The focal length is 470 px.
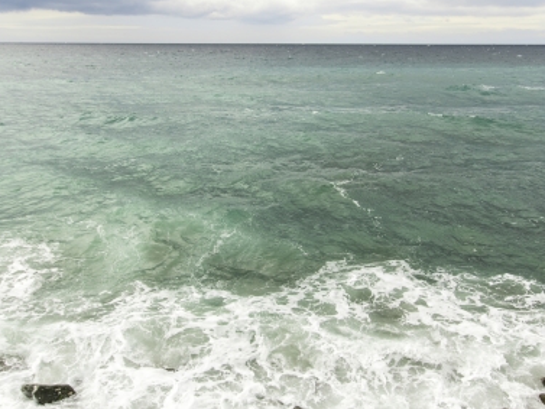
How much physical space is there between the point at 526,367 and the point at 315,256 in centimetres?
698

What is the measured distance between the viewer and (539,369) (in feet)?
33.7

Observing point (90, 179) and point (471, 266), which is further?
point (90, 179)

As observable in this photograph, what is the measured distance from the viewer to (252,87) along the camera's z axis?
66791 millimetres

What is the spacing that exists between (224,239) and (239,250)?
3.39ft

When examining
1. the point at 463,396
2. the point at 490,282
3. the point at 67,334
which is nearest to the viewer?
the point at 463,396

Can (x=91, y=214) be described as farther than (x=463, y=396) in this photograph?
Yes

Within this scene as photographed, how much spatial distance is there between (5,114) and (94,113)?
7594 millimetres

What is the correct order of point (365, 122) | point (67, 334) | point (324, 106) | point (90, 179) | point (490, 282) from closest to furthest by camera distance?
point (67, 334)
point (490, 282)
point (90, 179)
point (365, 122)
point (324, 106)

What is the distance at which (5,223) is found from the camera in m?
18.0

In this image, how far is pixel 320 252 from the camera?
16.0 meters

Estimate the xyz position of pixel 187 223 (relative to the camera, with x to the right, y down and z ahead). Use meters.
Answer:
(-3.28, 0.71, 18.24)

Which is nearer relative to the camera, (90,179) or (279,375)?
(279,375)

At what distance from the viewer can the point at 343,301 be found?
1297 centimetres

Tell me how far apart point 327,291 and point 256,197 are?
8355mm

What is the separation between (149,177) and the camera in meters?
24.1

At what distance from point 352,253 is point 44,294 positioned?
9.43 metres

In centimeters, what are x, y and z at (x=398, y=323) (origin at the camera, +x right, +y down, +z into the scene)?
(317, 298, 1199)

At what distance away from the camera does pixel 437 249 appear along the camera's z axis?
52.6 ft

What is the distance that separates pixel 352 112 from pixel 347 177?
21.8m

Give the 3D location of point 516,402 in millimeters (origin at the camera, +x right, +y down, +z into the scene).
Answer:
(4804, 3889, 9373)

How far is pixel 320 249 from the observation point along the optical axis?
16.2 metres

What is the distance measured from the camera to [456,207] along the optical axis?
1955cm
